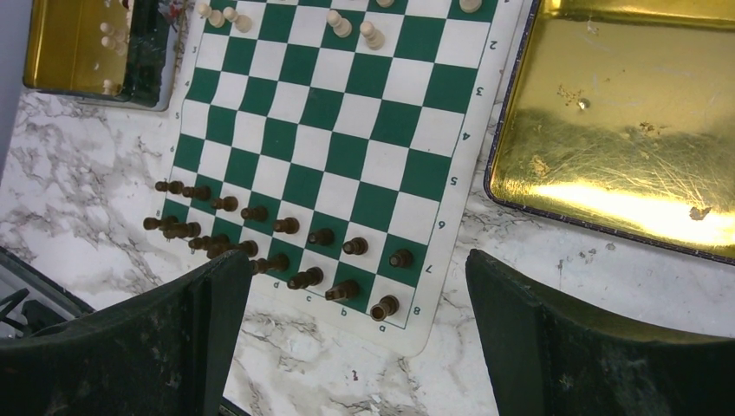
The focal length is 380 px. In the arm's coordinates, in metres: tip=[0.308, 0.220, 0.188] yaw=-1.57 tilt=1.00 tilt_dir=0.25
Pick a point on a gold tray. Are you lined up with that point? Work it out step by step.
Gold tray: pixel (614, 152)
Where the gripper would land if lowered vertically: (439, 247)
Gap right in the picture ≈ 0.126 m
Gap up in the picture ≈ 0.066 m
Picture right, in the arm's axes = (cos(yaw), sin(yaw)) = (cos(-1.57), sin(-1.57)) = (0.001, -1.000)
Picture up, in the arm's axes = (-sin(yaw), cos(yaw)) = (1.000, 0.001)
Move = gap right · picture right + gap up · picture up = 0.126 · (0.001, -1.000) + 0.066 · (1.000, 0.001) = (0.066, -0.126) m
Goal = tip + move = (0.308, 0.220) + (0.066, -0.126) = (0.374, 0.094) m
Length of the move = √(0.066² + (-0.126)²) = 0.142 m
Lined up (within 0.02 m)? 0.142 ≥ 0.02, so no
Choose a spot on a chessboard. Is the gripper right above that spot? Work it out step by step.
Chessboard: pixel (330, 112)
Where the gripper would land if lowered vertically: (439, 247)
Gap right in the picture ≈ -0.095 m
Gap up in the picture ≈ 0.123 m
Picture right, in the arm's axes = (cos(yaw), sin(yaw)) = (cos(-1.57), sin(-1.57)) = (0.001, -1.000)
Picture up, in the arm's axes = (-sin(yaw), cos(yaw)) = (1.000, 0.001)
Move = gap right · picture right + gap up · picture up = -0.095 · (0.001, -1.000) + 0.123 · (1.000, 0.001) = (0.123, 0.095) m
Goal = tip + move = (0.308, 0.220) + (0.123, 0.095) = (0.431, 0.315) m
Length of the move = √(0.123² + 0.095²) = 0.155 m
Lined up (within 0.02 m)? 0.155 ≥ 0.02, so no
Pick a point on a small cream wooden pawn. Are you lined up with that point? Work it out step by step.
Small cream wooden pawn: pixel (374, 35)
Where the gripper would land if lowered vertically: (439, 247)
Gap right in the picture ≈ -0.046 m
Gap up in the picture ≈ 0.179 m
Picture right, in the arm's axes = (cos(yaw), sin(yaw)) = (cos(-1.57), sin(-1.57)) = (0.001, -1.000)
Picture up, in the arm's axes = (-sin(yaw), cos(yaw)) = (1.000, 0.001)
Move = gap right · picture right + gap up · picture up = -0.046 · (0.001, -1.000) + 0.179 · (1.000, 0.001) = (0.179, 0.046) m
Goal = tip + move = (0.308, 0.220) + (0.179, 0.046) = (0.487, 0.266) m
Length of the move = √(0.179² + 0.046²) = 0.185 m
Lined up (within 0.02 m)? 0.185 ≥ 0.02, so no
